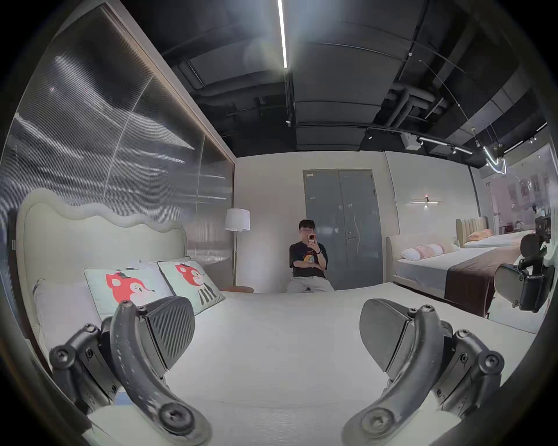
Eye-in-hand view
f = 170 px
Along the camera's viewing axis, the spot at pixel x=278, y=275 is 285 cm out.
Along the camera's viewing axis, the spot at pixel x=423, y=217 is 266 cm out.
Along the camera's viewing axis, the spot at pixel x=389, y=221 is 278 cm out.
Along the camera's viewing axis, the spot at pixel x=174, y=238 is 134 cm out.
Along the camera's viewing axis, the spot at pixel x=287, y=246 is 291 cm out.
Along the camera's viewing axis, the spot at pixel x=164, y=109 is 116 cm out.
